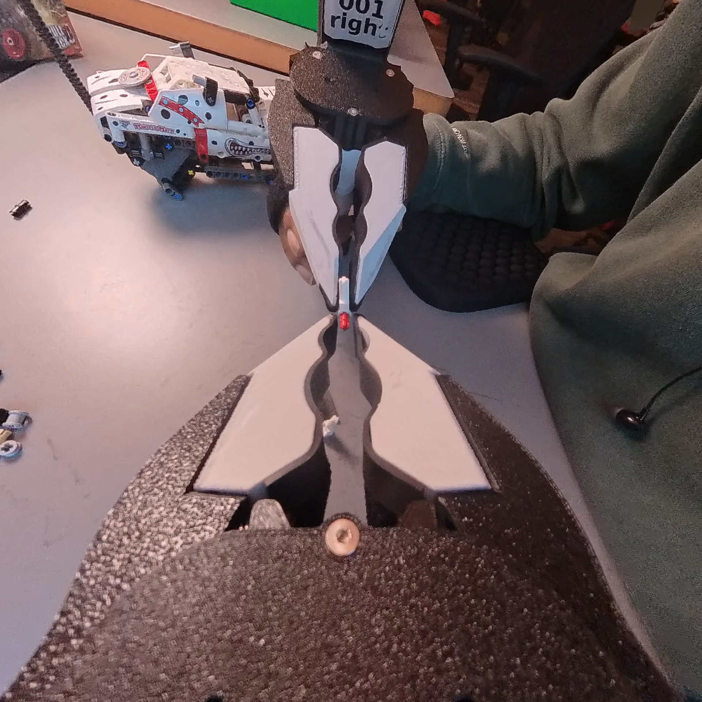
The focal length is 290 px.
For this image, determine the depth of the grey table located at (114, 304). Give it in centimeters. 20.8 centimeters.
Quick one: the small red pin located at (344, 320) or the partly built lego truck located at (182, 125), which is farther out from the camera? The partly built lego truck.
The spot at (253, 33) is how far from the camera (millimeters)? 449 millimeters.
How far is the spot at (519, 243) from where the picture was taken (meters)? 0.332 meters.
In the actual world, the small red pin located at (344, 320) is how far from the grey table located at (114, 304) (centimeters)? 17.6 centimeters.
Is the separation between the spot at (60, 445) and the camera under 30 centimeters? Yep.
